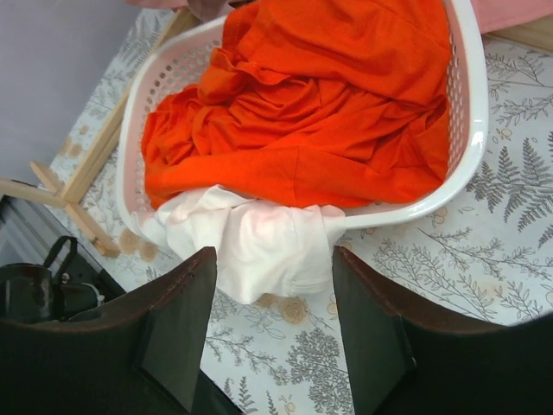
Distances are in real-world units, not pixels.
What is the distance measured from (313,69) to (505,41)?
187mm

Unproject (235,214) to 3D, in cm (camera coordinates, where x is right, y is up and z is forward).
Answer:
(-3.2, -0.3, 26.7)

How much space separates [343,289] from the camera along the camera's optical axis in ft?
0.41

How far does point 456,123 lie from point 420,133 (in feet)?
0.11

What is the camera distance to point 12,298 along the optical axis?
13.12 inches

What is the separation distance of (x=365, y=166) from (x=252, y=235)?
118mm

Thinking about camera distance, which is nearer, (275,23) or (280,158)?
(280,158)

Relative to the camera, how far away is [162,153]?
1.197ft

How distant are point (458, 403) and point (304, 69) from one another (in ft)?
1.03

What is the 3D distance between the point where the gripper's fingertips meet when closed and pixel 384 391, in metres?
0.08

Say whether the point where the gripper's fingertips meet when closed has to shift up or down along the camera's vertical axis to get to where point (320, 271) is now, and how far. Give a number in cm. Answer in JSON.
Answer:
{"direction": "down", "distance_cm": 2.7}

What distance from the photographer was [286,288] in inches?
9.98

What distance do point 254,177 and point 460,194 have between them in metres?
0.19

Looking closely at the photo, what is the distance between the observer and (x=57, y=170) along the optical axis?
574 mm

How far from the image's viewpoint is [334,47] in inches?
11.70

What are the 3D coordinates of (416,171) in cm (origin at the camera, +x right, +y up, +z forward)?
(12.8, 3.6, 31.1)

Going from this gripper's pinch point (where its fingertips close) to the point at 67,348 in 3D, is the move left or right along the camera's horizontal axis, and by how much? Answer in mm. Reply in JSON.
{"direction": "left", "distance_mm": 28}

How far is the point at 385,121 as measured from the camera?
0.31 meters

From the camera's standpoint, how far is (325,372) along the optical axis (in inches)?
12.52

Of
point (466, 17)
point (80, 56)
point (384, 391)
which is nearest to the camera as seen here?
point (384, 391)

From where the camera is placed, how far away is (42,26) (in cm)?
53.5

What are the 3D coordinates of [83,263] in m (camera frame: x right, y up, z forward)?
(-0.279, -0.075, 0.486)

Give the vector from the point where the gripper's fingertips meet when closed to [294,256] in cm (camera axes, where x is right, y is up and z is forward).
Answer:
(1.4, -1.5, 10.5)

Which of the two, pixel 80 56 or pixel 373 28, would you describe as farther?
pixel 80 56

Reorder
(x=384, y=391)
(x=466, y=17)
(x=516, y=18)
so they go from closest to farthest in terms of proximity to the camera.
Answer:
(x=384, y=391), (x=466, y=17), (x=516, y=18)

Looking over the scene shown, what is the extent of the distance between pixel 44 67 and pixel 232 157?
0.50 metres

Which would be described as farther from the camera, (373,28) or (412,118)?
(412,118)
